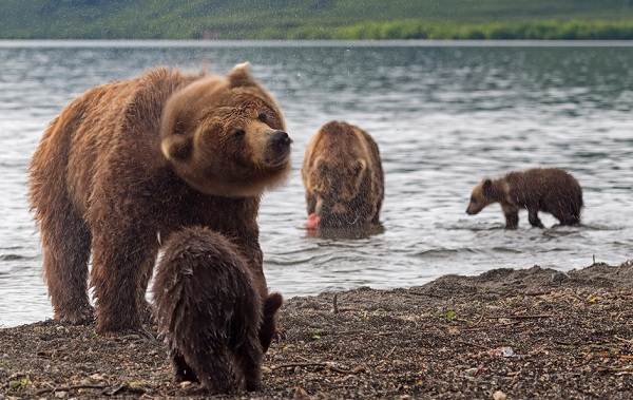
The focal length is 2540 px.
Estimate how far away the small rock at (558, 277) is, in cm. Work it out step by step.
Edge pixels: (551, 275), (568, 277)
Actual size ≈ 15.4 cm
Apparent size = √((568 - 551)² + (277 - 275)²) = 17 px
Depth = focal length · actual size / apparent size = 2540 · 15.4 / 17 = 2300.9 cm
